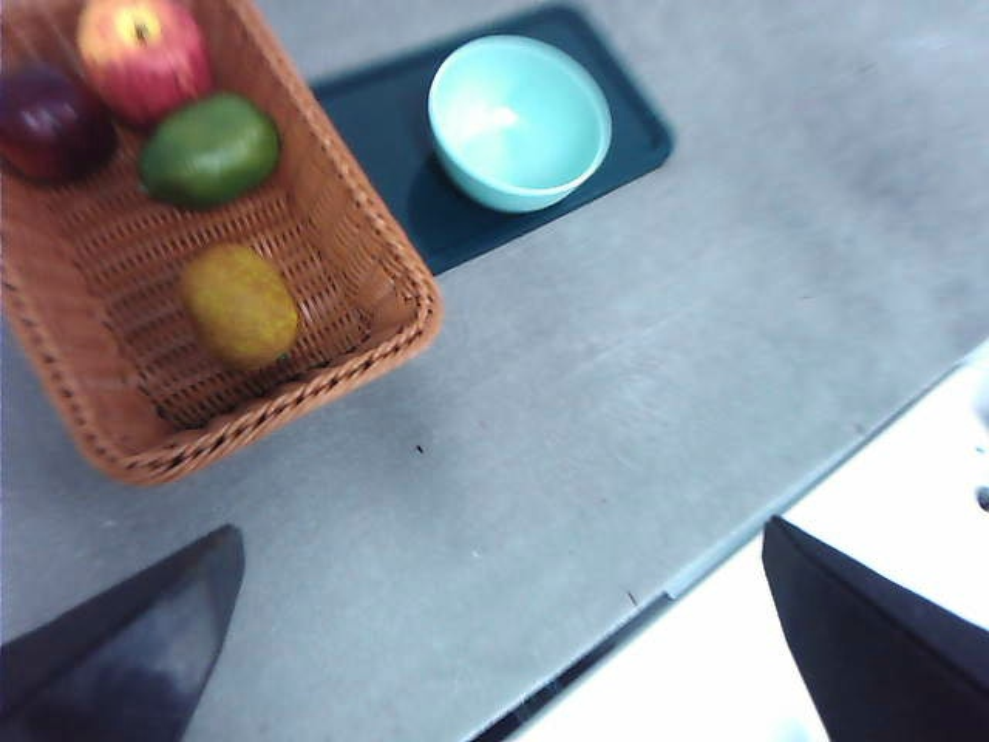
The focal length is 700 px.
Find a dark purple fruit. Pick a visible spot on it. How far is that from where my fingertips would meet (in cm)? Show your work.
Where the fingertips would meet: at (511, 540), depth ~ 12.3 cm
Dark purple fruit: at (50, 121), depth ~ 38.4 cm
Ahead = object depth - fingertip depth = 38.4 - 12.3 = 26.1 cm
Right of the fingertips ~ -25.0 cm
Down from the fingertips ~ -16.6 cm
Distance = sqrt(ahead**2 + right**2 + down**2) = sqrt(26.1**2 + (-25.0)**2 + (-16.6)**2) = 39.8 cm
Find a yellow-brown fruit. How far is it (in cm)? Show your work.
Pixel: (240, 305)
Opposite edges: (208, 248), (272, 364)
Size in the image = sqrt((272 - 208)**2 + (364 - 248)**2) = 132 px
Real size ~ 7.2 cm
Depth = focal length * real size / size in the image = 700 * 7.2 / 132 = 38.2 cm
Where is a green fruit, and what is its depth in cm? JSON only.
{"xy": [210, 150], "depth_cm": 40.4}
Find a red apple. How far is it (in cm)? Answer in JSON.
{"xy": [142, 54], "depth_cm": 39.3}
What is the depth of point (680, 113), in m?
0.58
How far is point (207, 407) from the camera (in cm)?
40.4
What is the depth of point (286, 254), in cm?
44.5
